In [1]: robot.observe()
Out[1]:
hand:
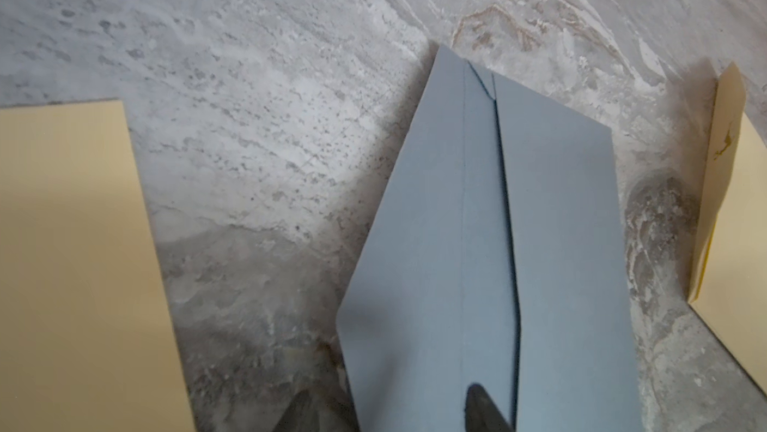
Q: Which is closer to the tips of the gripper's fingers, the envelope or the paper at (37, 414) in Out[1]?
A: the paper
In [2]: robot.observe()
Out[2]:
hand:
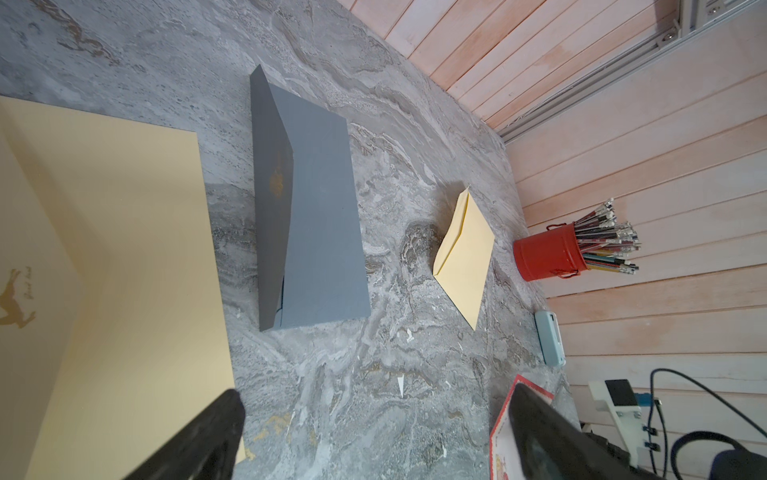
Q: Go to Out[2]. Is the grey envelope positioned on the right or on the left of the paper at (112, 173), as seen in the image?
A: right
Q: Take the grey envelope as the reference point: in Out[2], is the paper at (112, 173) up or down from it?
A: up
